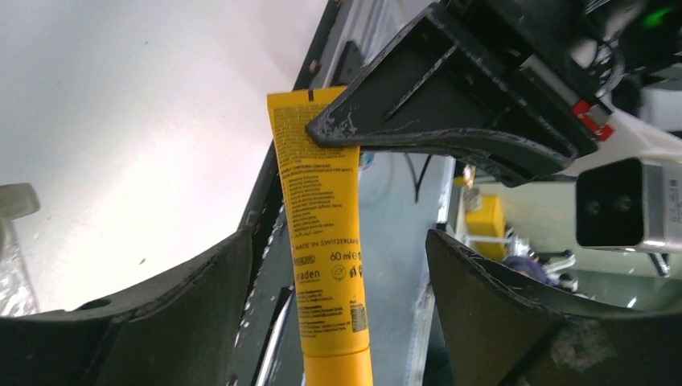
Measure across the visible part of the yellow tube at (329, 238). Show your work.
True size: about 3.1 cm
Edge pixels: (291, 244), (358, 234)
Apparent size = sqrt((358 - 291)^2 + (244 - 234)^2) = 68 px
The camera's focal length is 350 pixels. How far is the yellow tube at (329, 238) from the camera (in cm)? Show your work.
Distance from the camera = focal length * true size / apparent size = 350 * 3.1 / 68 = 16.0 cm
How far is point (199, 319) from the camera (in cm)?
9.2
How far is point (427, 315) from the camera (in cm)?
75.9
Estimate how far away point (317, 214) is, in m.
0.154
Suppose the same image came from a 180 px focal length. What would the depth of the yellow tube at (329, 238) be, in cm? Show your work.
Distance from the camera = focal length * true size / apparent size = 180 * 3.1 / 68 = 8.2 cm
